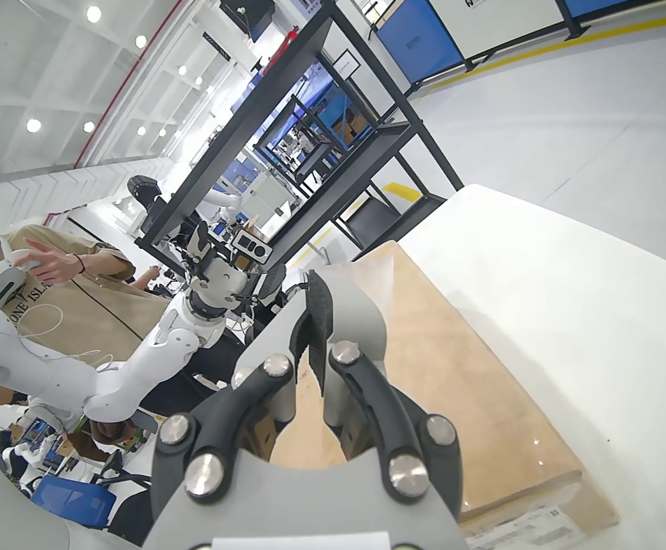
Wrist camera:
Q1. Could you estimate how far the point at <179, 386> is from the camera? Tell me briefly.
A1. 34.7 in, roughly.

Q2. depth from camera for the point at <287, 495>
Tell me briefly.
A2. Roughly 2.3 in.

Q3. I want to know how far the point at <396, 440> is from the camera. Answer in a sentence.
A3. That's 2.6 in.

Q4. Estimate the distance that separates the point at <179, 386> and the point at <550, 249>. Tell me briefly.
A4. 40.7 in

Q5. in the picture how much farther away the point at <575, 228> is than the point at <338, 357>
Answer in a sentence.
A5. That's about 11.4 in.

